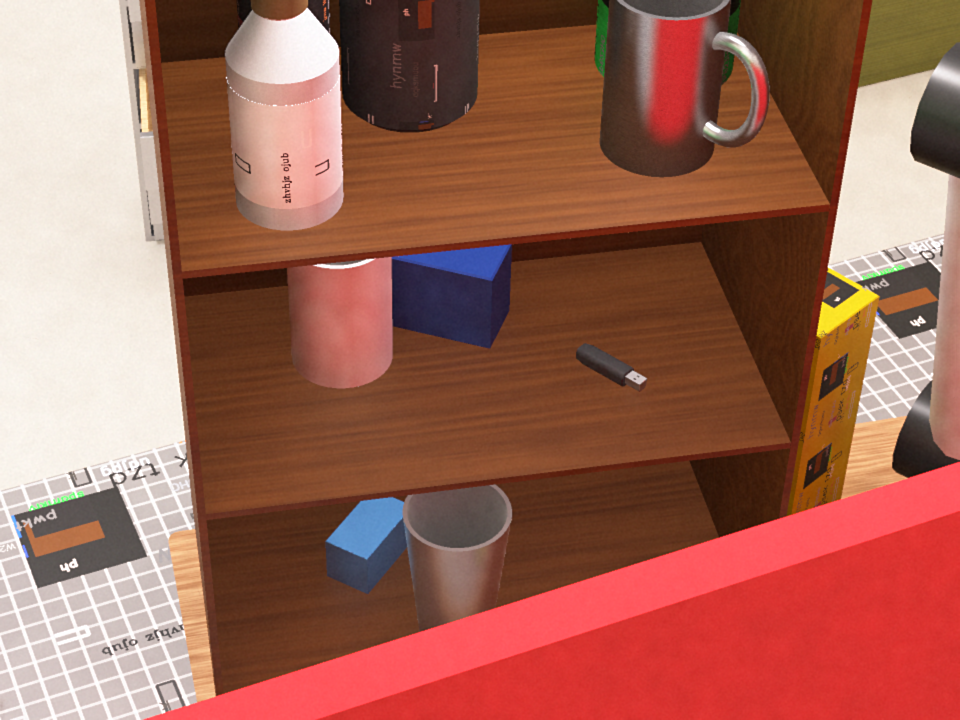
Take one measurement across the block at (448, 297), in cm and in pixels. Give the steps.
Actual span ≈ 7.8 cm
Endpoints: (392, 298), (509, 296)
Span in pixels = √((509 − 392)² + (298 − 296)²) = 117 px
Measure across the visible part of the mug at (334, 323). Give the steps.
Actual span ≈ 6.5 cm
Endpoints: (290, 326), (391, 321)
Span in pixels = √((391 − 290)² + (326 − 321)²) = 101 px
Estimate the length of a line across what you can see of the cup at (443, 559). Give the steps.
Actual span ≈ 6.4 cm
Endpoints: (410, 564), (505, 550)
Span in pixels = √((505 − 410)² + (564 − 550)²) = 96 px
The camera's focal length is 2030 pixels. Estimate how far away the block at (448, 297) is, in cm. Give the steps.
Depth = focal length × actual span ÷ span in pixels = 2030 × 7.8 ÷ 117 = 135.3 cm
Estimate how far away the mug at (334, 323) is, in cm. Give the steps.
Depth = focal length × actual span ÷ span in pixels = 2030 × 6.5 ÷ 101 = 130.6 cm
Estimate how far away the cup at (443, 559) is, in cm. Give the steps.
Depth = focal length × actual span ÷ span in pixels = 2030 × 6.4 ÷ 96 = 135.3 cm
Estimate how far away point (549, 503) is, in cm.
150.5
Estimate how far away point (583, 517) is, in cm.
149.5
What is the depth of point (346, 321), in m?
1.280
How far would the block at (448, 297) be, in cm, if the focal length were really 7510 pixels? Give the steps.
Depth = focal length × actual span ÷ span in pixels = 7510 × 7.8 ÷ 117 = 500.7 cm
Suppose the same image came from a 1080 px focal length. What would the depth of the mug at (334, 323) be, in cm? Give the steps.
Depth = focal length × actual span ÷ span in pixels = 1080 × 6.5 ÷ 101 = 69.5 cm
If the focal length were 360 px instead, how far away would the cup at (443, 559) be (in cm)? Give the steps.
Depth = focal length × actual span ÷ span in pixels = 360 × 6.4 ÷ 96 = 24.0 cm
